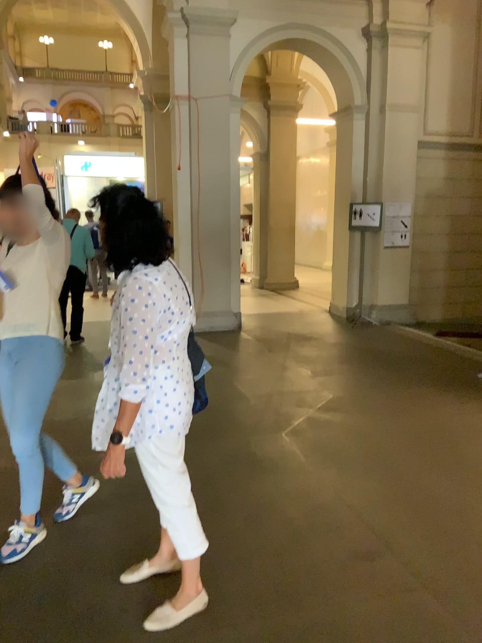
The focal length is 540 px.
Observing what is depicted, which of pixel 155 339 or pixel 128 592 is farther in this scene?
pixel 128 592

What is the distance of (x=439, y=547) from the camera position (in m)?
2.49

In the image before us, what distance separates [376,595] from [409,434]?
1799mm

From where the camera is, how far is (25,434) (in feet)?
8.09

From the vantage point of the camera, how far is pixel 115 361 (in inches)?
70.3

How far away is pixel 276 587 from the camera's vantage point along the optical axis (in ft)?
7.25

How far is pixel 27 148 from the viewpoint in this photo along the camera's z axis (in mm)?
2229

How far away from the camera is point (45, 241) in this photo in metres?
2.29

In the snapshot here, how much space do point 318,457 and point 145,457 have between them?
180cm

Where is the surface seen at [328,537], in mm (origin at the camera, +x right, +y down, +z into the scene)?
(415, 1041, 2561)

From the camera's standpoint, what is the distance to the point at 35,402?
7.87 ft

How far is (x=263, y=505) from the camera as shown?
2877 mm

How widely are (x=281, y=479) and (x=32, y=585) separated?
4.76 feet

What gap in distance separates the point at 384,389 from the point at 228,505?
2381mm

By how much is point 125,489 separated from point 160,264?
175cm

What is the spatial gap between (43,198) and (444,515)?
247cm

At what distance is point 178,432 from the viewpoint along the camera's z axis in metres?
1.95

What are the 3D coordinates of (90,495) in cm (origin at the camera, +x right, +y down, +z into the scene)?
(-84, 97, 296)

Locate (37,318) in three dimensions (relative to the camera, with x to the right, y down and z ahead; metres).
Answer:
(-0.90, 0.00, 2.36)
